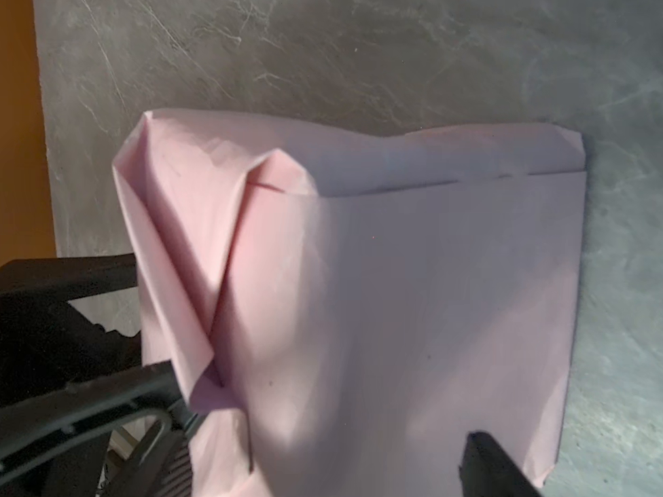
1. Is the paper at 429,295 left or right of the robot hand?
right
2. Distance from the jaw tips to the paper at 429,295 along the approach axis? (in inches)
0.9 inches
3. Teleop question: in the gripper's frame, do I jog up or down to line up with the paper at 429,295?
up
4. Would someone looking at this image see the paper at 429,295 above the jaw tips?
yes
